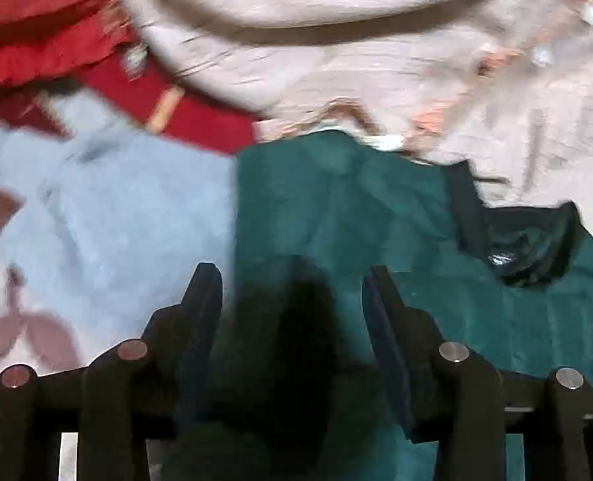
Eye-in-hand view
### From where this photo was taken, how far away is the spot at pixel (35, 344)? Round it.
0.21 m

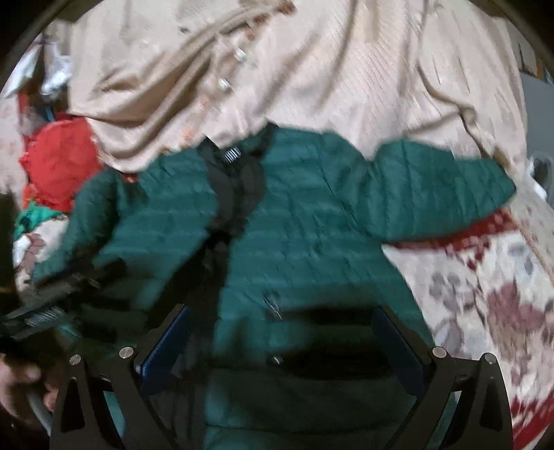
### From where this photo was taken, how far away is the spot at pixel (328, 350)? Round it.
0.16 m

